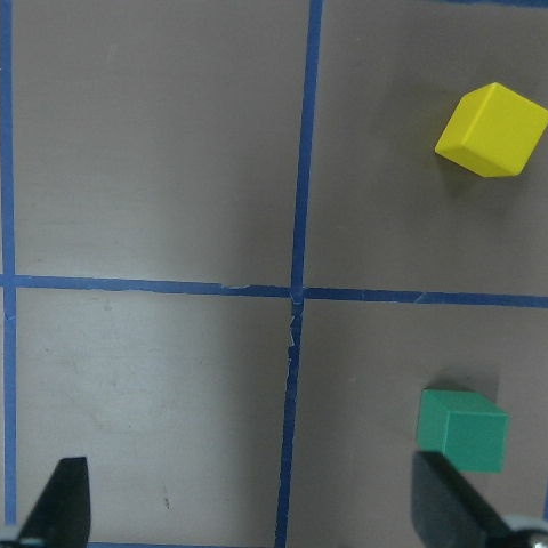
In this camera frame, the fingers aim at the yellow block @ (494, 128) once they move up.
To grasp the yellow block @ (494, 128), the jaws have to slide right.
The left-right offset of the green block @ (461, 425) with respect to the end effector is 18.5 cm right.
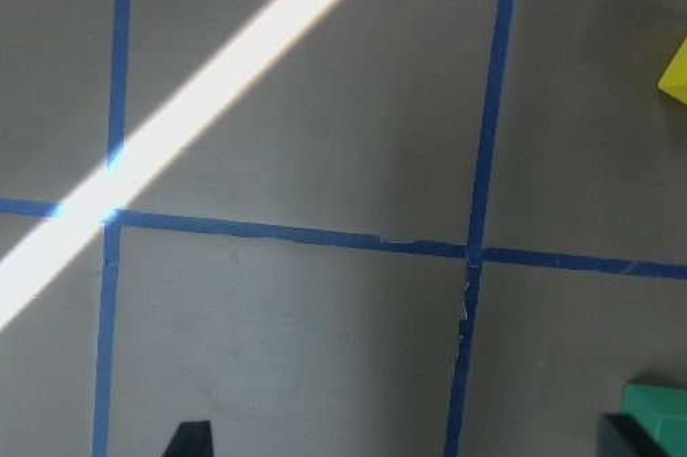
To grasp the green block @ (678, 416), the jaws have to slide right.
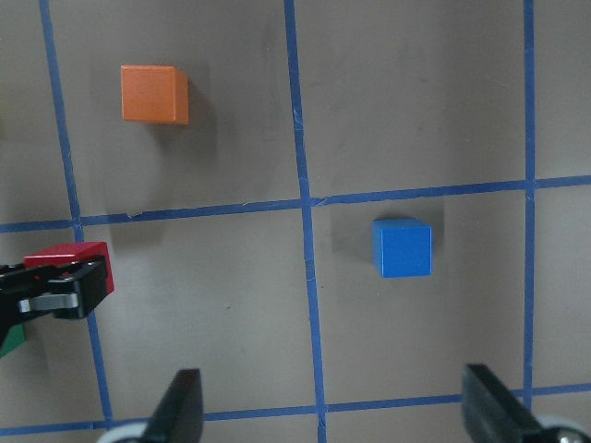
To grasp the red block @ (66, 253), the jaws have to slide left.
